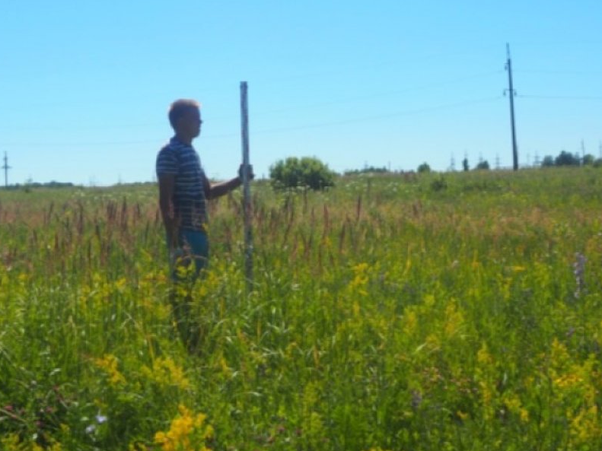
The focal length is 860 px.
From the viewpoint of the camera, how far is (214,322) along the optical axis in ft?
16.3

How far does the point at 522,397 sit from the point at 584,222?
955 cm

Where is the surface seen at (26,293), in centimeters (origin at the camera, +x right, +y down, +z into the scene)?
(-173, 43, 533)

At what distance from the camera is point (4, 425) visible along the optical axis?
3629 mm

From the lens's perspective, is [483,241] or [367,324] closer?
[367,324]

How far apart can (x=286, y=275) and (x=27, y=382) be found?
98.9 inches

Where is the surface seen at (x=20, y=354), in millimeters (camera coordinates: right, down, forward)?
(-1370, 629, 4131)

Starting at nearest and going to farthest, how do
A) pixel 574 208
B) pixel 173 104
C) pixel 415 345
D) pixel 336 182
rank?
pixel 415 345 → pixel 173 104 → pixel 574 208 → pixel 336 182

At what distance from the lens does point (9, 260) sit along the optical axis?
8608 millimetres

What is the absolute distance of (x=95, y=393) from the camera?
368cm

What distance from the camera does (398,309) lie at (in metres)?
5.74

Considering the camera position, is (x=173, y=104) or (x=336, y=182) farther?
(x=336, y=182)

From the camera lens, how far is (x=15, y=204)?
2134 cm

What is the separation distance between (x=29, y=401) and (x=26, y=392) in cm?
14

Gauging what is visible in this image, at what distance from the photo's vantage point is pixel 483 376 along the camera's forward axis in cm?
405

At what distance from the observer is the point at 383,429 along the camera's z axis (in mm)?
3523

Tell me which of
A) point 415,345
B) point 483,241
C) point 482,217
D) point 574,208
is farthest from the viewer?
point 574,208

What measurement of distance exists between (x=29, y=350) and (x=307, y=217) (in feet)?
19.0

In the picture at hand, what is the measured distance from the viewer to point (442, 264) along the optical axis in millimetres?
7901

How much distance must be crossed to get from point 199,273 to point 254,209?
271 cm

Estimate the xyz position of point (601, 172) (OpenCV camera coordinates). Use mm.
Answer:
(11624, -2057, 33865)

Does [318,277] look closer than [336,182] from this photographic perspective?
Yes

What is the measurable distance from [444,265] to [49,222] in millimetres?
7065
